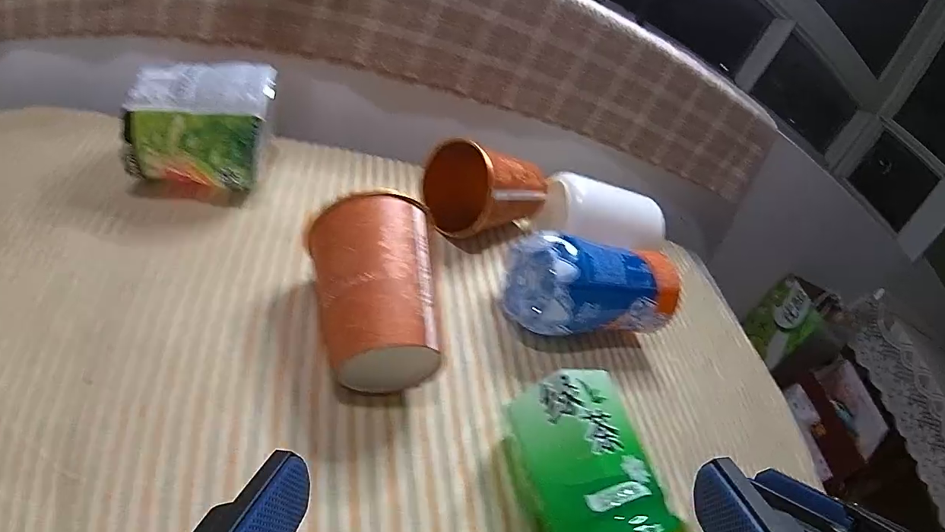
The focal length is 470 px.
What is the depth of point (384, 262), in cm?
21.1
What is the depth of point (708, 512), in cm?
9.7
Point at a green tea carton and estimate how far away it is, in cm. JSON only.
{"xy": [598, 500], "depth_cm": 18.4}
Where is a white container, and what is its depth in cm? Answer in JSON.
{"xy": [610, 211], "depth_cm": 35.6}
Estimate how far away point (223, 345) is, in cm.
21.0
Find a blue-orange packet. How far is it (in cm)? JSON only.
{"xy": [591, 287], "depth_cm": 28.4}
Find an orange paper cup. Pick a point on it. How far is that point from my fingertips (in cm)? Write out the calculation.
Where the fingertips would meet: at (496, 448), depth ≈ 13.1 cm
Orange paper cup: at (378, 291), depth ≈ 20.5 cm
Forward = object depth − fingertip depth = 20.5 − 13.1 = 7.4 cm
Right of the fingertips ≈ -5.3 cm
Down from the fingertips ≈ -5.0 cm
Total distance = √(forward² + right² + down²) = √(7.4² + (-5.3)² + (-5.0)²) = 10.4 cm
